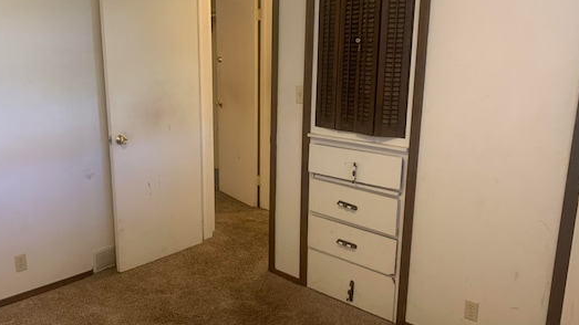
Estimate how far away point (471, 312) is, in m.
2.559
